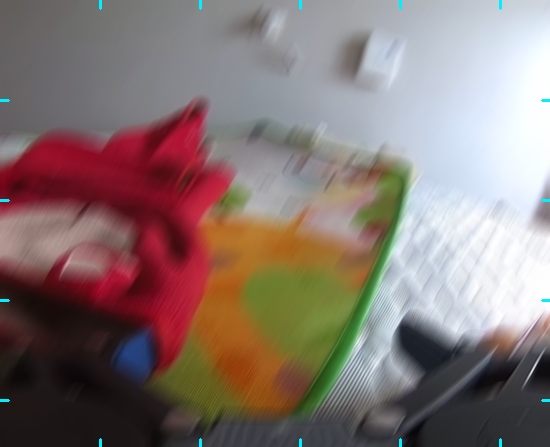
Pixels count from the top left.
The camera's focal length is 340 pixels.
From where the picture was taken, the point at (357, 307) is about 297 mm away.
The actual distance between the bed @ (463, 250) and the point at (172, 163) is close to 563 mm.
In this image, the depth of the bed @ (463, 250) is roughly 620 mm.
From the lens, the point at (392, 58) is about 1062 mm away.
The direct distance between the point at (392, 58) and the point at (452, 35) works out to 300 mm.
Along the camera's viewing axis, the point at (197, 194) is 420 mm out.
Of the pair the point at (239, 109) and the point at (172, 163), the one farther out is the point at (239, 109).
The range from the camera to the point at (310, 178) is 735 mm.
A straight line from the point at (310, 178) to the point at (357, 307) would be 471 mm long.
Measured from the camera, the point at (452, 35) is 1040 mm away.
